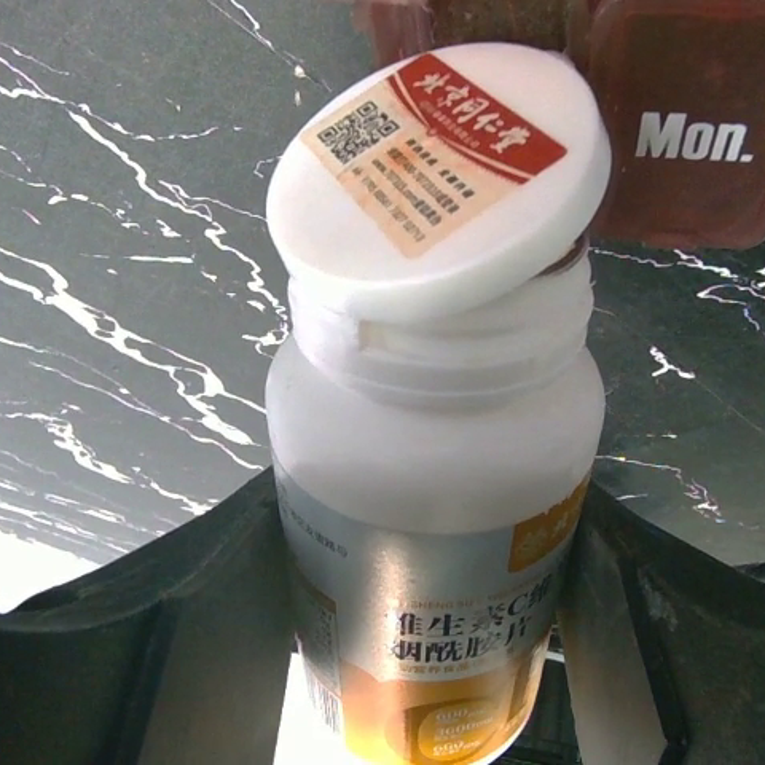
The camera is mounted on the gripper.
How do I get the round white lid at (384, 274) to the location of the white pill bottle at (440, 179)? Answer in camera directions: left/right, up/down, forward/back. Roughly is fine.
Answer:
1 centimeter right, 1 centimeter up, 0 centimeters forward
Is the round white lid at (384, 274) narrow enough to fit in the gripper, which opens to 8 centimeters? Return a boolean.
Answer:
true
